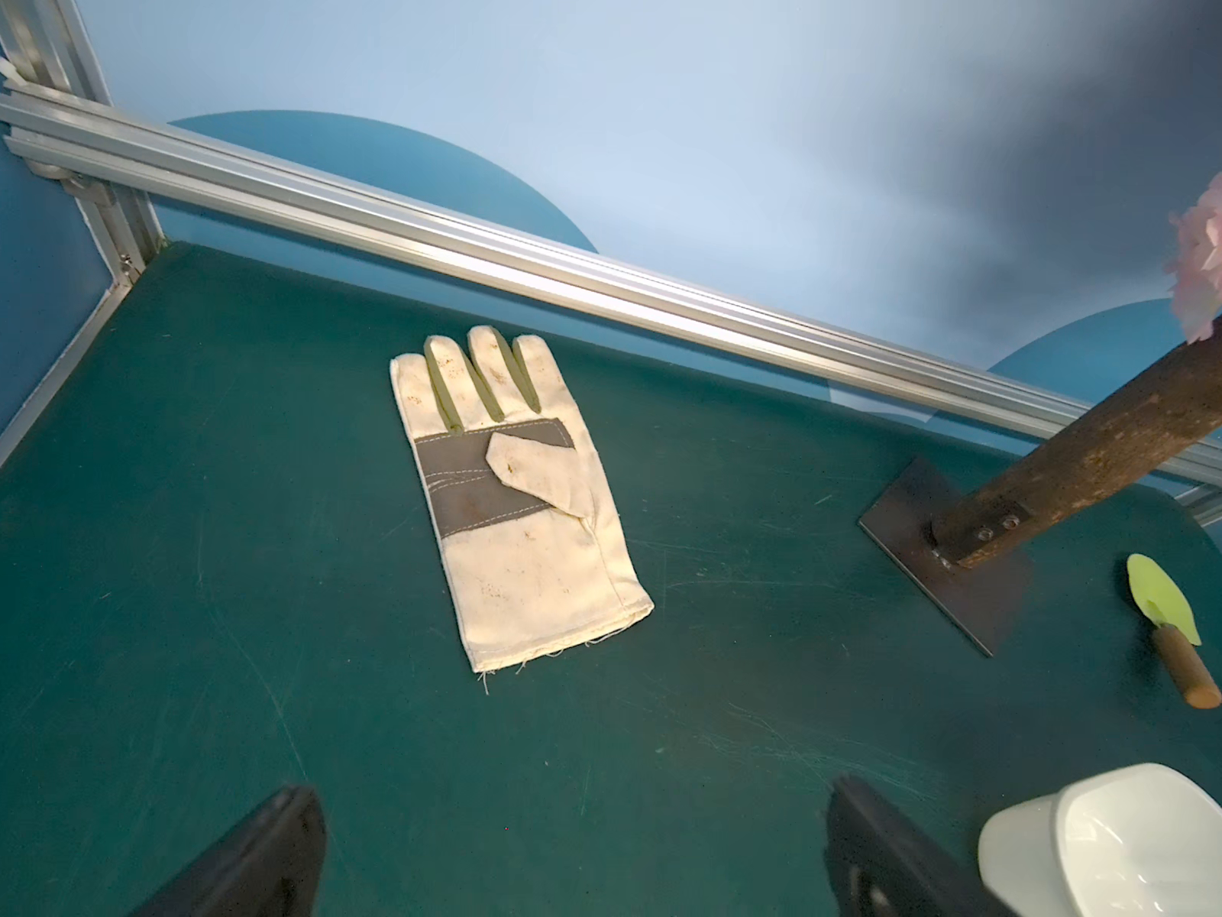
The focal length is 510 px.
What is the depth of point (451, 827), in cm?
25.8
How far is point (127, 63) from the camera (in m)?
0.329
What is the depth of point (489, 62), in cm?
32.7
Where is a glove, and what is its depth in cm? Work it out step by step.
Pixel: (528, 529)
Edges: (468, 335), (565, 647)
Size in the image = sqrt((565 - 468)^2 + (647 - 335)^2) = 327 px
Actual size ≈ 24.0 cm
Distance from the camera = focal length * actual size / size in the image = 510 * 24.0 / 327 = 37.4 cm
